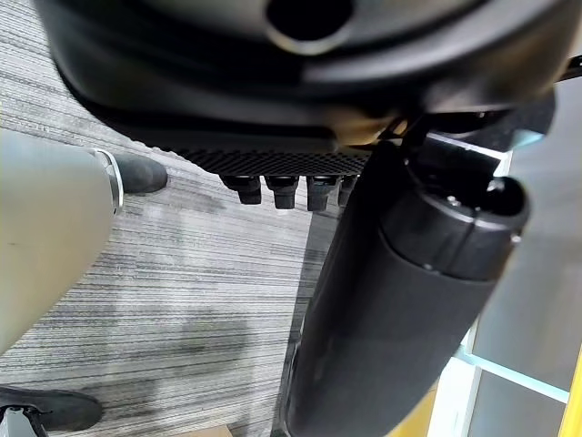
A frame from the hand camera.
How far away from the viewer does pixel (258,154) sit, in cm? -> 7.9 centimetres
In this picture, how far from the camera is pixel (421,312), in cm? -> 6.1 centimetres
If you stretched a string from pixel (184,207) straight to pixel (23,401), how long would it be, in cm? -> 39.2 centimetres
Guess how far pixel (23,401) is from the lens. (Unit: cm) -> 41.2 centimetres
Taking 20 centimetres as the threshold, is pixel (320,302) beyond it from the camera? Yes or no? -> no
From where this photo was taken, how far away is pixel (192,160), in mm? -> 88 millimetres
